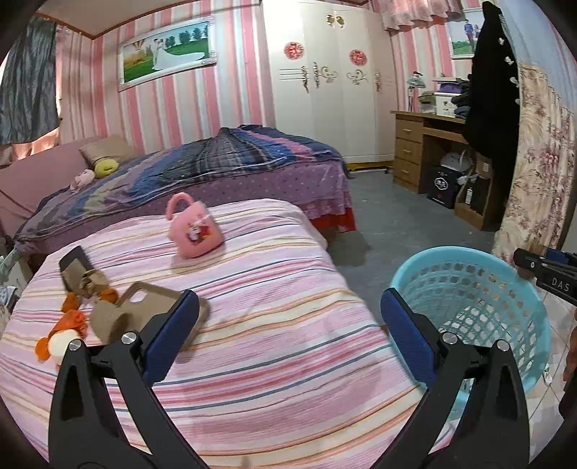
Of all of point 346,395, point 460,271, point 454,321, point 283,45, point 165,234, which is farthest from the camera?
point 283,45

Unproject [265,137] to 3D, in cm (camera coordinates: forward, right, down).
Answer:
(151.9, -16.2, -66.7)

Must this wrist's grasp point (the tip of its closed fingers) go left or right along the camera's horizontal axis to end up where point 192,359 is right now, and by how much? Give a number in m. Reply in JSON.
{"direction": "left", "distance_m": 0.095}

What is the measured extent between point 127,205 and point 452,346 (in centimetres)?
103.8

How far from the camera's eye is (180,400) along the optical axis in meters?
0.14

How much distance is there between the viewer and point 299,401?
13.8 cm

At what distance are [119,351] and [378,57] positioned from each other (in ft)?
10.03

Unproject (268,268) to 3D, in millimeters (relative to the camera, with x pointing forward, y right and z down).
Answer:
(285, -26, 51)

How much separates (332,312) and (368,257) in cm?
94.8

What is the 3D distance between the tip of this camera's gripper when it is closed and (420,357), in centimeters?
8.6

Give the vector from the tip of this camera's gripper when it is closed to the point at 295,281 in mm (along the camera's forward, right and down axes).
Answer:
(132, 9, 27)

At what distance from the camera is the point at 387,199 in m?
1.73

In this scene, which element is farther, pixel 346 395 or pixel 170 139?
pixel 170 139

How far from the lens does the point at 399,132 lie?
5.895 ft

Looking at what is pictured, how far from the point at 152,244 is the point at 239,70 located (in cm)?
273.3

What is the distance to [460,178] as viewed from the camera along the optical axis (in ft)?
4.42

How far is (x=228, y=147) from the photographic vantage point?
3.863 feet

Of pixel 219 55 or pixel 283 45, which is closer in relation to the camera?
pixel 283 45

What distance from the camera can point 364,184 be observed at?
2095mm

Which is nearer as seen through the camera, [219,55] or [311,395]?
[311,395]

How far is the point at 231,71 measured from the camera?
218.0 centimetres

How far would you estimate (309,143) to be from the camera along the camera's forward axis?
105.1cm

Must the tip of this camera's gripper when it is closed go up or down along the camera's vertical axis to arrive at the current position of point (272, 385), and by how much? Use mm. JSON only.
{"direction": "down", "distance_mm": 96}

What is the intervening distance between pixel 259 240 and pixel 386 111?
2.70m

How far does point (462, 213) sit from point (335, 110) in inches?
64.99

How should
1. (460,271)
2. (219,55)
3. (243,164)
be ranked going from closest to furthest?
(460,271)
(243,164)
(219,55)

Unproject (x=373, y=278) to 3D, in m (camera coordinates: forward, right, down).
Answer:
(0.949, 0.388, 0.224)
